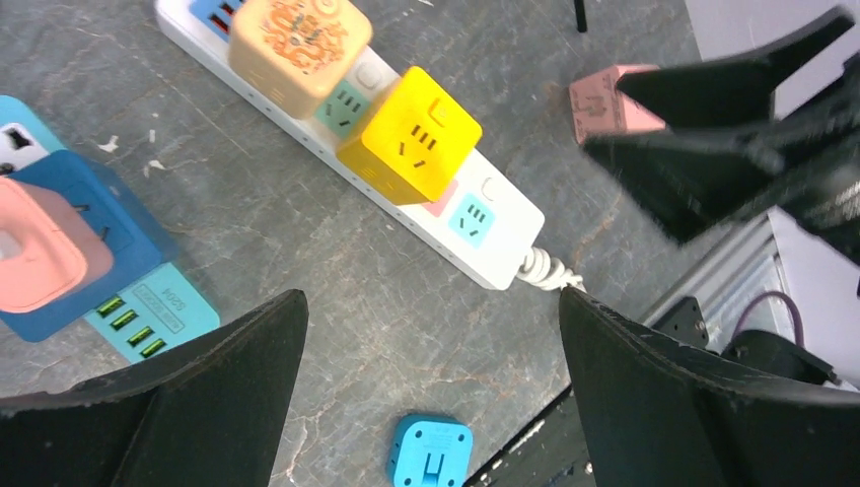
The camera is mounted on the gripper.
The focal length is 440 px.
### If the arm slides the yellow plug at (407, 146) to the right in the image, does that move it toward or away from the beige cube plug at (607, 114)?
toward

### If you ran np.fliplr on the photo, which side would the beige cube plug at (607, 114) appear on, right or left?
left

